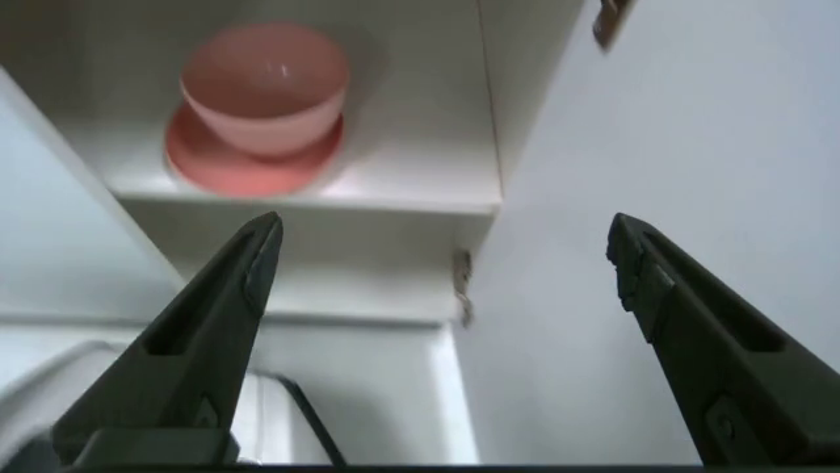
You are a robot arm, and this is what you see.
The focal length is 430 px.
- Does the pink bowl measure wider than 0.1 metres across? Answer yes or no.
- Yes.
- Give me the range from the camera to the pink bowl.
- ~0.430 metres.
